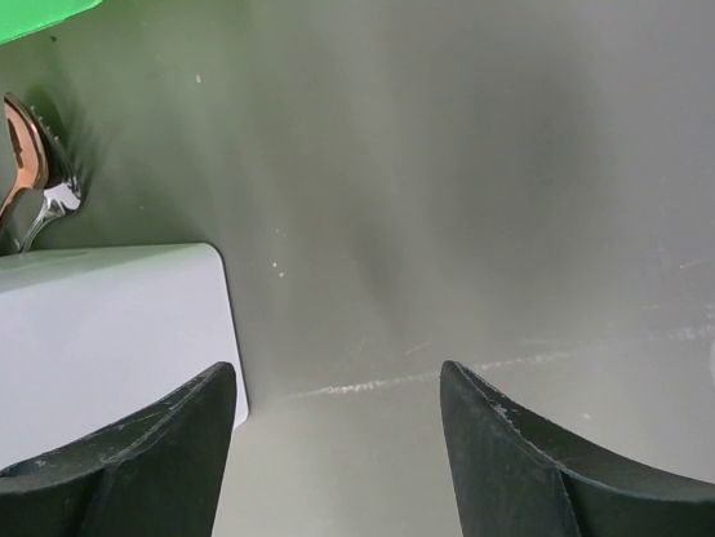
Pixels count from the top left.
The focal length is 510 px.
Is the fingertip distance to the copper spoon located at x=23, y=132 shorter than 10 in?
yes

